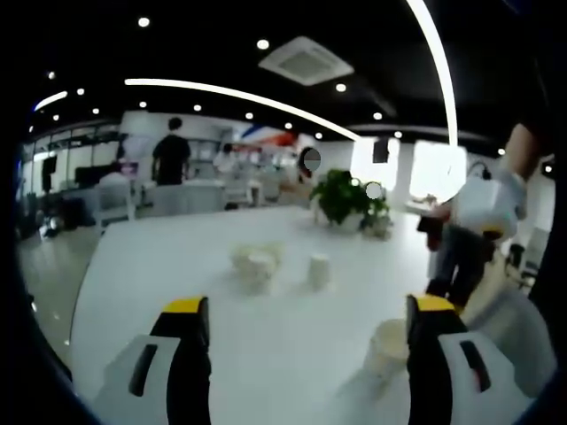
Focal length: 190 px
Prompt: Please tell me the depth of the surface at x=384, y=209 as seen from the camera. Tell me briefly.
Response: Depth: 90.1 centimetres.

Prompt: depth from camera for the surface at x=357, y=244
Tell me briefly.
Response: Around 78.5 centimetres.

Prompt: The surface at x=214, y=253 is how far from the camera? Tell me briefly.
Response: I'd say 55.1 centimetres.

Prompt: From the camera's point of view, is the surface at x=176, y=211 more than 51 centimetres away? (yes/no)
Response: yes

